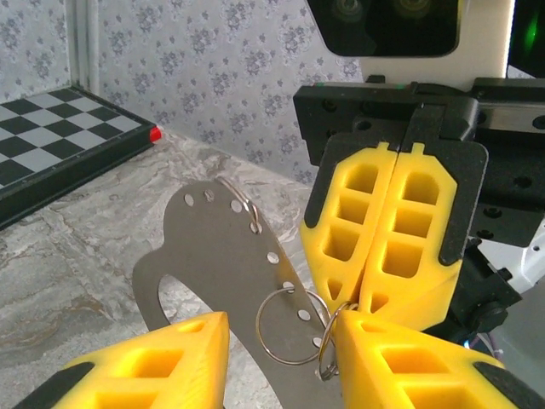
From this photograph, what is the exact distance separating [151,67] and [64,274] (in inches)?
19.59

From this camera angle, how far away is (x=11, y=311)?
1.051ft

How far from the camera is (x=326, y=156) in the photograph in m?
0.122

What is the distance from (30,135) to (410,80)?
51.9 centimetres

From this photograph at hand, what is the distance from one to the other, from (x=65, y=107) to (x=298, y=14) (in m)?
0.424

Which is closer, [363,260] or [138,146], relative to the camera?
[363,260]

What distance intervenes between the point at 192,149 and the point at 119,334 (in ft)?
1.260

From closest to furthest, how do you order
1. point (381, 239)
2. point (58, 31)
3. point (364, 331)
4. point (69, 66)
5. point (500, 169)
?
point (364, 331), point (381, 239), point (500, 169), point (58, 31), point (69, 66)

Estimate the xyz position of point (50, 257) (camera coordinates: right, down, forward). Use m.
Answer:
(-0.257, 0.060, 0.376)

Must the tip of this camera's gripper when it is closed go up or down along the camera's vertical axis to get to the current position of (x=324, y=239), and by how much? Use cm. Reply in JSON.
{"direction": "up", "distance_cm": 2.3}

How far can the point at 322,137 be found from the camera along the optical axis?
150 mm

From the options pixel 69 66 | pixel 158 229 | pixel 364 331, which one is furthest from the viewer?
pixel 69 66

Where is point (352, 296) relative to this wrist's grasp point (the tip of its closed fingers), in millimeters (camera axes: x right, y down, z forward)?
(22, -7, 9)

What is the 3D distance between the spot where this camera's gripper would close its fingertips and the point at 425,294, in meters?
0.042

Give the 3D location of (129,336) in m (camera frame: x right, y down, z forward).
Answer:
(-0.150, 0.134, 0.336)

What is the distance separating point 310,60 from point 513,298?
0.490m

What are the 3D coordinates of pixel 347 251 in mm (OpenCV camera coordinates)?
(24, 16, 113)

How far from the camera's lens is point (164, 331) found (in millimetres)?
78

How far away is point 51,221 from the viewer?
414 mm

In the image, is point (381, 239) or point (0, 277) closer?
point (381, 239)

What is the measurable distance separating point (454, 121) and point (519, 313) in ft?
1.975

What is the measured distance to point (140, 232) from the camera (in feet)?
1.457

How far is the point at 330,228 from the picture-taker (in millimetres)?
112

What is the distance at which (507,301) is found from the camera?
1.188ft

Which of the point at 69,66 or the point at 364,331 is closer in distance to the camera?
the point at 364,331

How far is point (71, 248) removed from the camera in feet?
1.291

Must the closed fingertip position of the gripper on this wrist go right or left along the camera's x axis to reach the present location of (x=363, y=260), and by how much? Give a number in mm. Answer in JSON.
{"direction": "right", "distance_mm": 26}
